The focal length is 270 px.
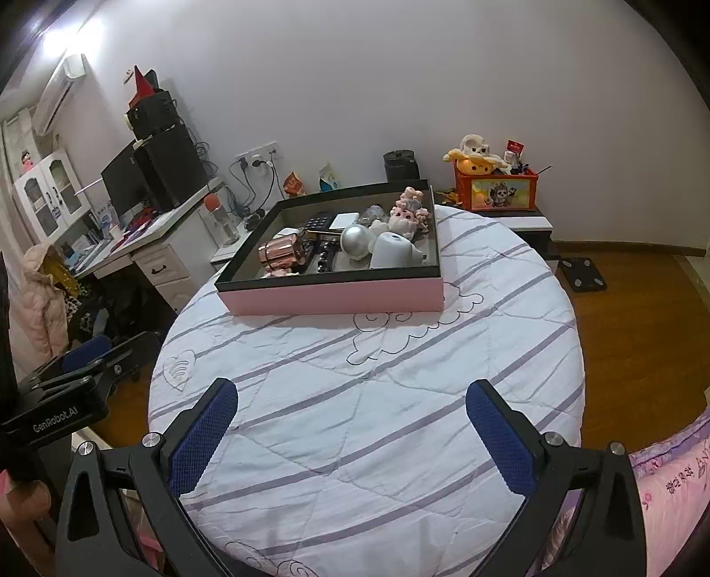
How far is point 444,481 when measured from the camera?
16.2cm

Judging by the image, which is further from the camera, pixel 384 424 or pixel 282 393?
pixel 282 393

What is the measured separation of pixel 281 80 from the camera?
86.3 cm

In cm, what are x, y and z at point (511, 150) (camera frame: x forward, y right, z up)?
(89.1, 69.7, 66.5)

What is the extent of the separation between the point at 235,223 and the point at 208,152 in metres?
0.435

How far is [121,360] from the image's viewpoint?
0.110 metres

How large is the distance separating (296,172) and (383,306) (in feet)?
3.744

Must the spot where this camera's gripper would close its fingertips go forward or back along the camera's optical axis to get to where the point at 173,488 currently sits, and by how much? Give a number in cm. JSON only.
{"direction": "back", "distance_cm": 7.3}

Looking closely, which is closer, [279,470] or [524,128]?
[279,470]

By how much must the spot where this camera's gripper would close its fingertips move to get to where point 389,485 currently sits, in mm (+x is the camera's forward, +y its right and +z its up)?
(41, 29, -99)

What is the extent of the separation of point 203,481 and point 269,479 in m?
0.077

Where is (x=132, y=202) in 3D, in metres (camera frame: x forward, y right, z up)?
(1.191, -1.330, 0.622)

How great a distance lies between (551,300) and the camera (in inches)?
9.63

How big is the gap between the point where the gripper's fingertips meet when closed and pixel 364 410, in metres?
0.110

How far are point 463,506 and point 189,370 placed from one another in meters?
0.339

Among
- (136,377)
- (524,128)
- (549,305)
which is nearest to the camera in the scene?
(549,305)

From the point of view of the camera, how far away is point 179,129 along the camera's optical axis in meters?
0.920

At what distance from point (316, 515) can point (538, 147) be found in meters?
1.437

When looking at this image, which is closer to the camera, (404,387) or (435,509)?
(435,509)

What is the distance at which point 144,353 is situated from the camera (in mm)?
128

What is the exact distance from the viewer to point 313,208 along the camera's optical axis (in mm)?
472

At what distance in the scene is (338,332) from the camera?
0.297 m

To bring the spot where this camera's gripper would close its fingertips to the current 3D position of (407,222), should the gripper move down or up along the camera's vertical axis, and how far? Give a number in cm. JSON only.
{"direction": "up", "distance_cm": 14.8}

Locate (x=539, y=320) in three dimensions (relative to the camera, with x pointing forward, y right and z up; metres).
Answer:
(0.232, 0.195, -0.016)

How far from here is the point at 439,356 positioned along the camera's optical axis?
0.794 feet

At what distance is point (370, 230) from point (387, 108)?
926mm

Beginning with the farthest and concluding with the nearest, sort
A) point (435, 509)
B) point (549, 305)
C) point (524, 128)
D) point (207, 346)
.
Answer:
point (524, 128) > point (207, 346) > point (549, 305) > point (435, 509)
